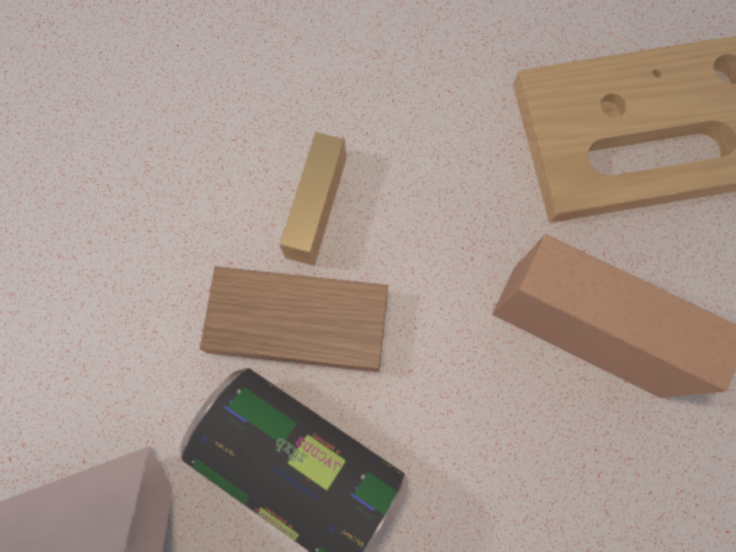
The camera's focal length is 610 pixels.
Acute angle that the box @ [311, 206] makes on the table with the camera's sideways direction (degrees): 75 degrees
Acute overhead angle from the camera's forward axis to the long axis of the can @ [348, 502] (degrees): 58 degrees
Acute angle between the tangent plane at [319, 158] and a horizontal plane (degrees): 0 degrees
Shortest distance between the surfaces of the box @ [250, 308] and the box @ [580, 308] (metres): 0.07 meters
